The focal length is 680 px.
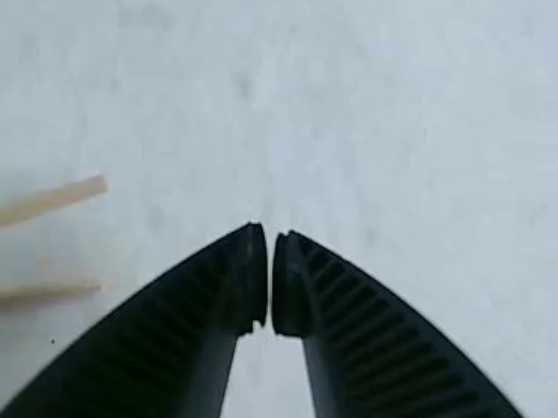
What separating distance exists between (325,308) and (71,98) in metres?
0.159

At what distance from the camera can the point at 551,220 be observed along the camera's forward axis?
244mm

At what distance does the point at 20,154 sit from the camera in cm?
23.1

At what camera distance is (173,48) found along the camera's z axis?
0.250 metres

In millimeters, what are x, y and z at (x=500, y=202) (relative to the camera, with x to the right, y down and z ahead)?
(81, -2, 244)

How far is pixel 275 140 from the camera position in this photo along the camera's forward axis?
243mm

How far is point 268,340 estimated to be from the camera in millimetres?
221

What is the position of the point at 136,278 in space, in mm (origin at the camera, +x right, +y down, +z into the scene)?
(-46, 22, 222)

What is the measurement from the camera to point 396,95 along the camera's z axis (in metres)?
0.254

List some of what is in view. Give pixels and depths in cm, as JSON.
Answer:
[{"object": "table", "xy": [498, 29], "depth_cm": 26.8}]

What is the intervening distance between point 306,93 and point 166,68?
0.052 m

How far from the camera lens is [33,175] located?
230mm

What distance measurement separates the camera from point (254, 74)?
25.0 cm

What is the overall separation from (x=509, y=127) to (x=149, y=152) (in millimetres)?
135
